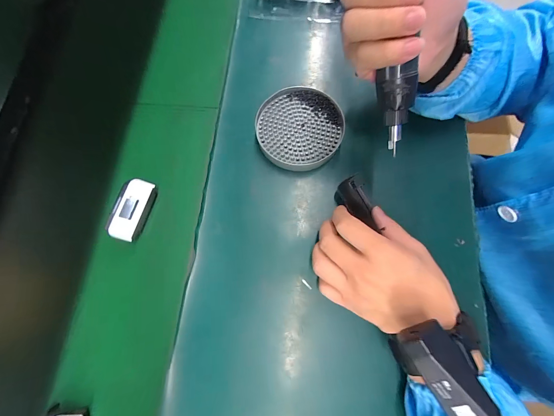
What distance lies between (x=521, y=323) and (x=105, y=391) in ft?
1.454

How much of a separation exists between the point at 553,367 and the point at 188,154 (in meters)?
0.469

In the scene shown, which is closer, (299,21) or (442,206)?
(442,206)

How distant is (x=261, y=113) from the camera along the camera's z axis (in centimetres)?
34.3

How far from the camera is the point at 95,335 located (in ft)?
1.008

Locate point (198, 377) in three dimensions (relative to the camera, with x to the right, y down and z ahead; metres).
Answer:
(-0.085, 0.185, 0.273)

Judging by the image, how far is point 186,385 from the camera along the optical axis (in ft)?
0.886

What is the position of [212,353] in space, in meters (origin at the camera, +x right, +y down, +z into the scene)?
(-0.072, 0.163, 0.280)

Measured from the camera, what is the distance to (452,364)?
0.590 ft

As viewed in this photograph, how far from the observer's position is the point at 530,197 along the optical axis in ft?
0.787

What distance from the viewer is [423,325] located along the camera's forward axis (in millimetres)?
198

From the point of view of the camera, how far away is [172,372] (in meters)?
0.269

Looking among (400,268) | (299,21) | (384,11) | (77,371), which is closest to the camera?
(384,11)

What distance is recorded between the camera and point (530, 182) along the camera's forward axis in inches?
9.54

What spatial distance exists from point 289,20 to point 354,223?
0.354m

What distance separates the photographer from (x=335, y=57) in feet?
1.217

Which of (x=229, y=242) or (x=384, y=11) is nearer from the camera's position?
(x=384, y=11)

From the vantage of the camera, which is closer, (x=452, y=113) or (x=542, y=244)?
(x=542, y=244)

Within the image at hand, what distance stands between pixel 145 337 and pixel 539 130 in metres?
0.535

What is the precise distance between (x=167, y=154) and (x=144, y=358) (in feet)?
0.934

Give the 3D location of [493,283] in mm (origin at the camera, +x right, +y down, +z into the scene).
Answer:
(241, 84, 278)

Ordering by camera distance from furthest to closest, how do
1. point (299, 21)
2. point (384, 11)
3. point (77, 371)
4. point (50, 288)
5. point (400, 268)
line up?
point (50, 288), point (299, 21), point (77, 371), point (400, 268), point (384, 11)

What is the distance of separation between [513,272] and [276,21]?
467mm
